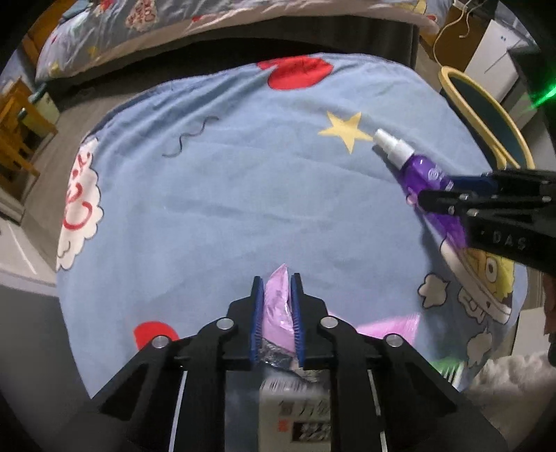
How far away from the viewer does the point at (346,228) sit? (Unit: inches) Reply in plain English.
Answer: I'd estimate 5.8 in.
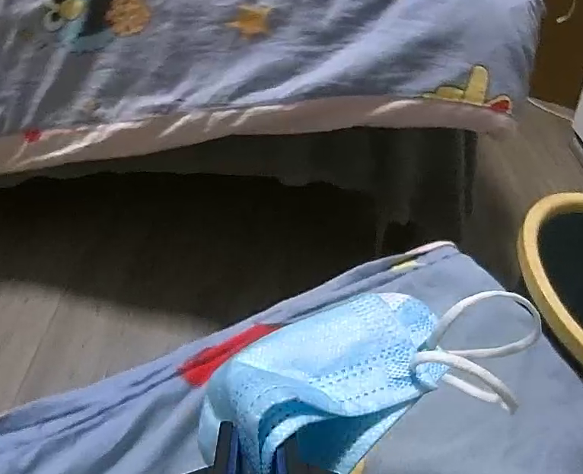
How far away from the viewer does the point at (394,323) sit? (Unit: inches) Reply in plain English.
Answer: I'd estimate 5.7 in.
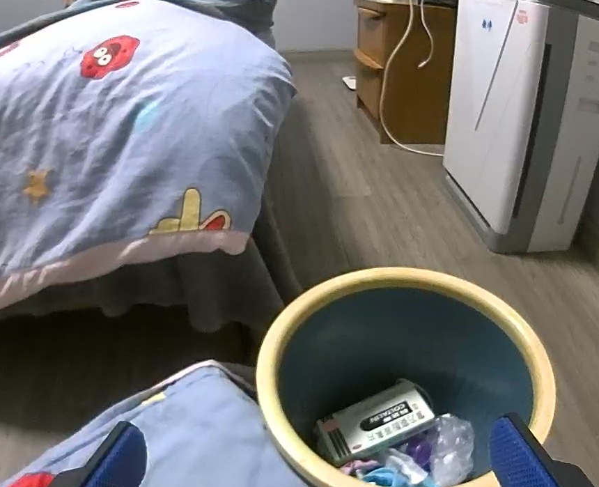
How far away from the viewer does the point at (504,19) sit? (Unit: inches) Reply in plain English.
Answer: I'd estimate 28.3 in.
